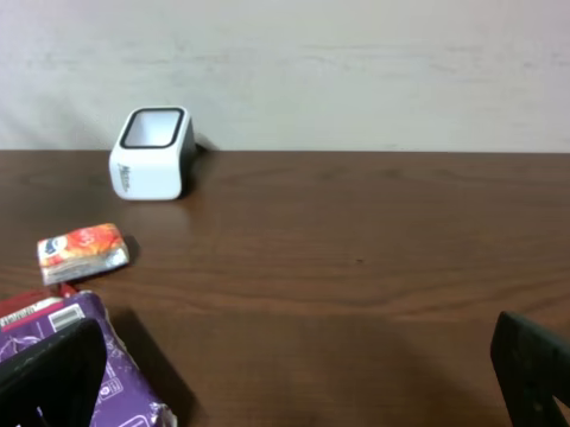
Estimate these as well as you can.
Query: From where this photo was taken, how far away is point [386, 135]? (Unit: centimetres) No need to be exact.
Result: Around 59 centimetres.
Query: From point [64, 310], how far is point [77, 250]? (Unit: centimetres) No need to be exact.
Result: Around 11 centimetres.
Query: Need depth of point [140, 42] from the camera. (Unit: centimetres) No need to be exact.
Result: Around 55 centimetres.
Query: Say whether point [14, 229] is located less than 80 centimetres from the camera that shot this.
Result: Yes.
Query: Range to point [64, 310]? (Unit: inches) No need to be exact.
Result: Around 10 inches.
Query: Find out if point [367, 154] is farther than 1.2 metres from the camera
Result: No.
